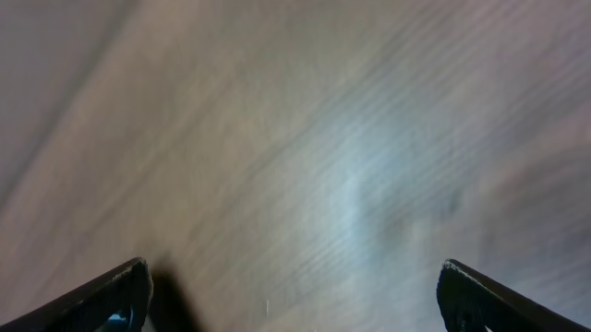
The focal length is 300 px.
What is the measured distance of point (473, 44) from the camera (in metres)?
0.198

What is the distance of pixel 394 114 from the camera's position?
0.219m

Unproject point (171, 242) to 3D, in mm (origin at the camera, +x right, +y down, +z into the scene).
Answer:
(-126, 80, 311)

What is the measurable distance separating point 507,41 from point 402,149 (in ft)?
0.308

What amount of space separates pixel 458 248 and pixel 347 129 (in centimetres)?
11.3

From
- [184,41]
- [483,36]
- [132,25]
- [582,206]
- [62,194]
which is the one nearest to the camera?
[582,206]

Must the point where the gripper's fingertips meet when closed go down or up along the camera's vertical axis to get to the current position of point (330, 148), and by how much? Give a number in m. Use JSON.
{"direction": "up", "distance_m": 0.048}

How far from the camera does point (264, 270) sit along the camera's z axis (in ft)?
0.861

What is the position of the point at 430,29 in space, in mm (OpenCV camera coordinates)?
(97, -95, 209)

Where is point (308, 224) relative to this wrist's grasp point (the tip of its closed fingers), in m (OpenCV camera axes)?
(0.013, 0.014, 0.151)

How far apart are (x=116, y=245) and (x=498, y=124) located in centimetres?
39.2

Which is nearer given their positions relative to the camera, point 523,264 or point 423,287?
point 523,264

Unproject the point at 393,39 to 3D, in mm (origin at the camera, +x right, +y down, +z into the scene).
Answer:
(74, -93, 220)

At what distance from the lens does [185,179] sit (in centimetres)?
30.4

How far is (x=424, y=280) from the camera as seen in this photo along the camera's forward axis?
20.8 cm

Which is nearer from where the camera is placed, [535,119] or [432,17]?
[535,119]

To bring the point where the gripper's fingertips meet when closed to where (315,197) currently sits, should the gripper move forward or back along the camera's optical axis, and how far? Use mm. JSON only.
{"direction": "forward", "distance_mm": 149}

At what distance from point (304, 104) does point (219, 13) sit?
5.23 inches

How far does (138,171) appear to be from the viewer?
0.334m

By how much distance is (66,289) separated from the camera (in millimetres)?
390

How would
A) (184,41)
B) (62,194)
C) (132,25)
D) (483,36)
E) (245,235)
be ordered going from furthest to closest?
1. (62,194)
2. (132,25)
3. (184,41)
4. (245,235)
5. (483,36)

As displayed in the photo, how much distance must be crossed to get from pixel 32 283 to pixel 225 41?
1.453ft

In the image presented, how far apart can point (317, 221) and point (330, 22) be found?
0.530 ft

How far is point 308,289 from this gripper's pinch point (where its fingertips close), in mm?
165

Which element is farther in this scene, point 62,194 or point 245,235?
point 62,194

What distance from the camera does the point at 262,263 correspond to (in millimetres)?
264

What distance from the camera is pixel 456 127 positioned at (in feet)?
0.660
